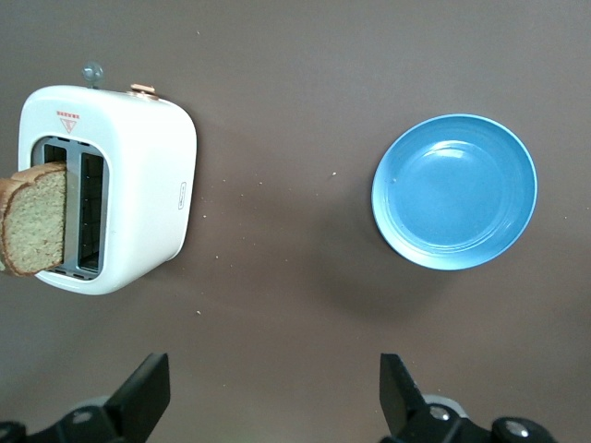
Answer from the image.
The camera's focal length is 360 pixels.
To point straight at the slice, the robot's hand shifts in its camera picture up.
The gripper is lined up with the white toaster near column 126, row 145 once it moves 16.1 centimeters left and 12.5 centimeters up.
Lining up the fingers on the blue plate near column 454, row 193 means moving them 21.3 centimeters right and 7.7 centimeters up.
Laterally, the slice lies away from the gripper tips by 24.0 centimeters left.
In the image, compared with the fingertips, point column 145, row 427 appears lower.
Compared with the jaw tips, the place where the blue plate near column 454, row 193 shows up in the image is higher.
